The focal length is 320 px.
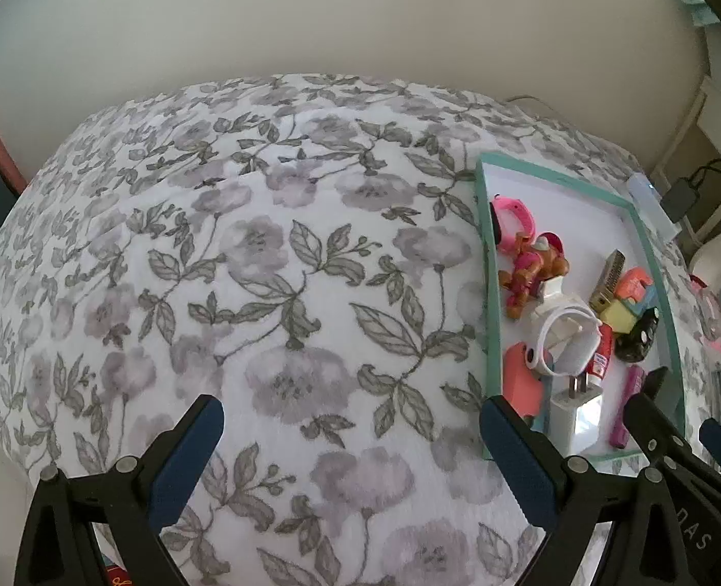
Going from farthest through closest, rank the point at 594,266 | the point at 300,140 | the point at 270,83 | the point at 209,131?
the point at 270,83, the point at 209,131, the point at 300,140, the point at 594,266

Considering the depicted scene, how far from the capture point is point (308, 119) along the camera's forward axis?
1.180 ft

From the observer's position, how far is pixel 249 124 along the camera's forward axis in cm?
36.4

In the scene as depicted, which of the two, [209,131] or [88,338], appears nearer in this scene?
[88,338]

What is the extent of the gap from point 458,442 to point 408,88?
47.5cm

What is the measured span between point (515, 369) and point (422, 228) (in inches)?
5.77

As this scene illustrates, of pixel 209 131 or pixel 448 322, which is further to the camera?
pixel 209 131

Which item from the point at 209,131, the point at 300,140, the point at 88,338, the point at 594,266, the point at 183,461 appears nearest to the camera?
the point at 183,461

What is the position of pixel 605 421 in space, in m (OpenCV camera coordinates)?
(0.209, 0.104, 0.189)

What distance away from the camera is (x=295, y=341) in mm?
225

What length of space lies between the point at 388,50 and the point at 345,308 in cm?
45.7

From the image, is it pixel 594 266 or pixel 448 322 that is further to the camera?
pixel 594 266

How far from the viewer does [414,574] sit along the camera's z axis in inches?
5.70

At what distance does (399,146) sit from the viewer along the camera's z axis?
1.097 feet

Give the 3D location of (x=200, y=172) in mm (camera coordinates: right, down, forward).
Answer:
(-180, -140, 309)

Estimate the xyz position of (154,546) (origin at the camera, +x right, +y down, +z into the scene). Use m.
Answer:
(-0.040, 0.049, 0.036)

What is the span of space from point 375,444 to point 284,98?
18.18 inches

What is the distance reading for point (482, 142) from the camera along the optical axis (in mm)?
345

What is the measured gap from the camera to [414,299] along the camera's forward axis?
0.797 feet

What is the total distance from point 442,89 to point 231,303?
44.6cm

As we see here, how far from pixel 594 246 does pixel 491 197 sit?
0.131m

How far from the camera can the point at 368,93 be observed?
0.398m

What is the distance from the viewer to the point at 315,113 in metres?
0.367
